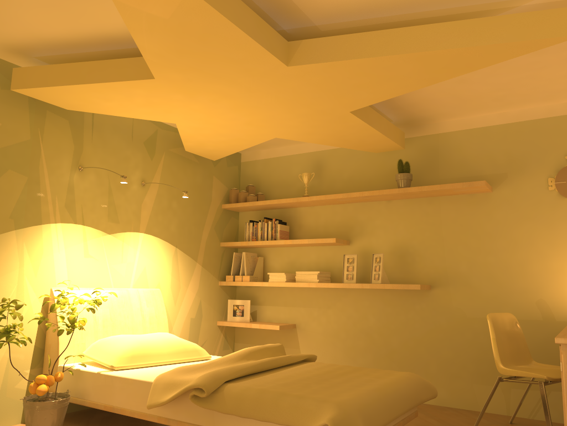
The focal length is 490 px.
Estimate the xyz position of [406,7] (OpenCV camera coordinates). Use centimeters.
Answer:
(65, -108, 259)

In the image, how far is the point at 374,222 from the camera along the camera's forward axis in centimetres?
454

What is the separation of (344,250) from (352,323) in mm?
670

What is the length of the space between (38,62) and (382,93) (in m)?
2.32

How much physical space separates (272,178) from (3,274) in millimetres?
2753

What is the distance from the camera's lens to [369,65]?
272 centimetres

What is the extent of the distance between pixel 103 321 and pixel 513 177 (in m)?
3.39

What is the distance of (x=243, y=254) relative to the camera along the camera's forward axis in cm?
497

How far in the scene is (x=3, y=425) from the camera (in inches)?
124

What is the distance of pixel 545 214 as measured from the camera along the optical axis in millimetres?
3798

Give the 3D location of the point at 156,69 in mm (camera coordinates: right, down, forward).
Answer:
(-731, -827, 2825)

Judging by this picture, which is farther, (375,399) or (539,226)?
(539,226)

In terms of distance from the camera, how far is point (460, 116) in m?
4.18

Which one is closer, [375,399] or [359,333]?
[375,399]

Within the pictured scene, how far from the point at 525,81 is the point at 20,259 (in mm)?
3702

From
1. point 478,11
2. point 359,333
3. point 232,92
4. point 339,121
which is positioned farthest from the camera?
point 359,333

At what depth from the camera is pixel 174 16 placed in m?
2.27

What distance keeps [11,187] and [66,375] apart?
130 centimetres

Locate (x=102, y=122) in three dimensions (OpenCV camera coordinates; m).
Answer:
(-1.45, -0.72, 3.95)

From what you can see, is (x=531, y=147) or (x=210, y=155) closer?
(x=531, y=147)

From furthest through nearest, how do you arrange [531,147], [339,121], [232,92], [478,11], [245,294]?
[245,294], [531,147], [339,121], [232,92], [478,11]

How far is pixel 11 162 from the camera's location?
3306mm

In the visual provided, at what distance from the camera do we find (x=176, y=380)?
2684mm
